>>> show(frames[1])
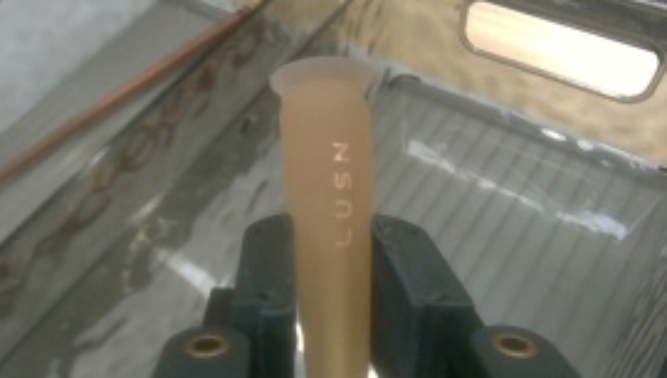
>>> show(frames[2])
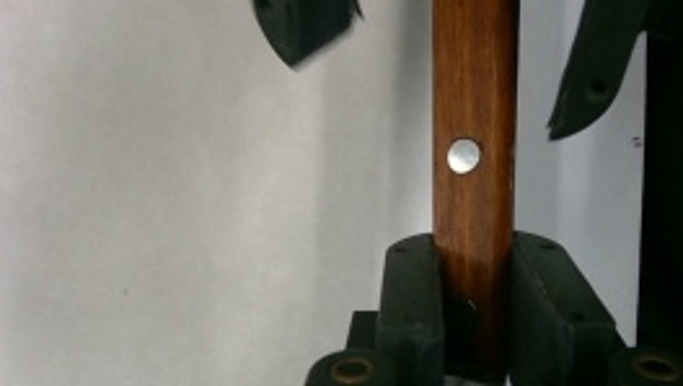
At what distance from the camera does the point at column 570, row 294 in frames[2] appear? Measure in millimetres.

71 mm

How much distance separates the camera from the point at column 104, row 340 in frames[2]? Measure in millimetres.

165 mm

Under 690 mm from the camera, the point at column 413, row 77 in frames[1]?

Yes

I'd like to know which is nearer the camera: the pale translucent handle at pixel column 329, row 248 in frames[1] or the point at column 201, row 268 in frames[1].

The pale translucent handle at pixel column 329, row 248 in frames[1]

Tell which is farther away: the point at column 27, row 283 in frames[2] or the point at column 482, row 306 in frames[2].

The point at column 27, row 283 in frames[2]

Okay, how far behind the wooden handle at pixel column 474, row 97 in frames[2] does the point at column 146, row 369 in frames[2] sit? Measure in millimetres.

79 mm

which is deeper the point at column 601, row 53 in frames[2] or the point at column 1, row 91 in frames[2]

The point at column 1, row 91 in frames[2]

